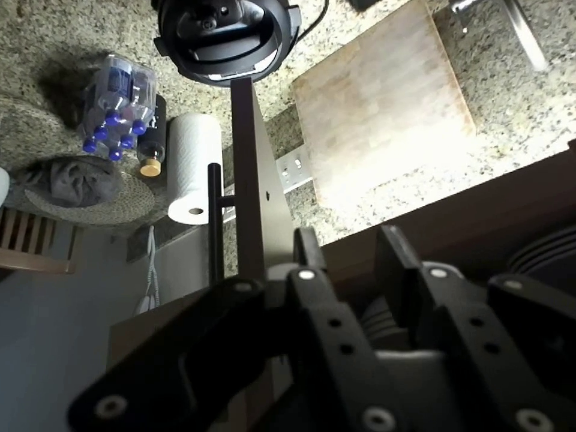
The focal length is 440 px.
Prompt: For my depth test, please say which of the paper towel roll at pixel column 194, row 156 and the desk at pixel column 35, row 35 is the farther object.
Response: paper towel roll

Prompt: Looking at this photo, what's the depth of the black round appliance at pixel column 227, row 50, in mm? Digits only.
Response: 724

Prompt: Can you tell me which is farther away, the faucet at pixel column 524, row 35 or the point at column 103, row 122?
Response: point at column 103, row 122

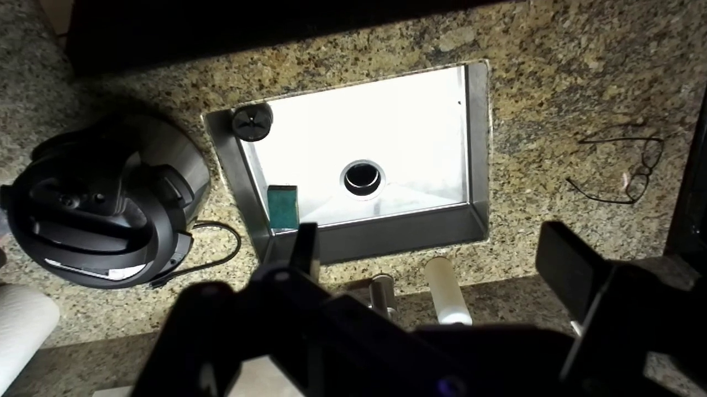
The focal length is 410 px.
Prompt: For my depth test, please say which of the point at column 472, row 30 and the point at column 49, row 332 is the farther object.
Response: point at column 49, row 332

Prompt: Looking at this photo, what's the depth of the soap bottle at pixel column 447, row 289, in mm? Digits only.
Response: 863

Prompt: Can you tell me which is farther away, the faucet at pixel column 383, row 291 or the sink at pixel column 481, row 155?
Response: sink

